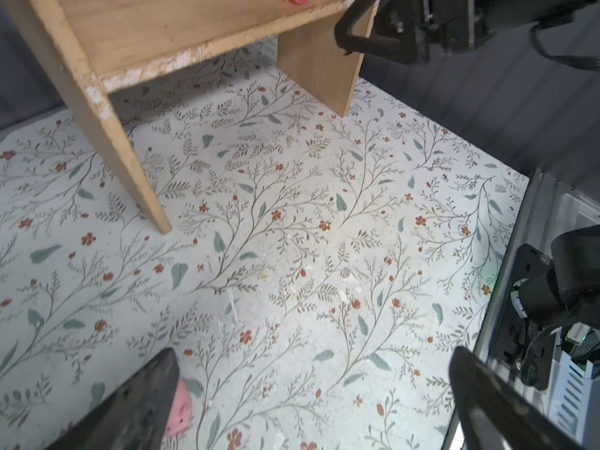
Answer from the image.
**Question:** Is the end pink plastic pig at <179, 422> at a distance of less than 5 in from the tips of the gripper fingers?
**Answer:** No.

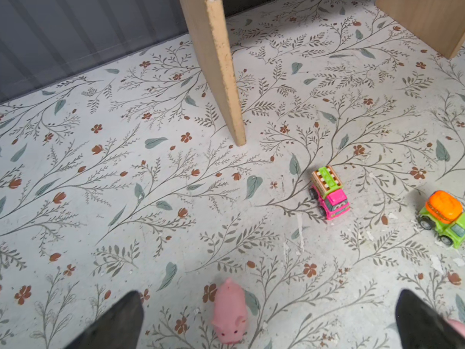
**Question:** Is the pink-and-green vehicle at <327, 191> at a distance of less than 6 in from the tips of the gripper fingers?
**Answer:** No.

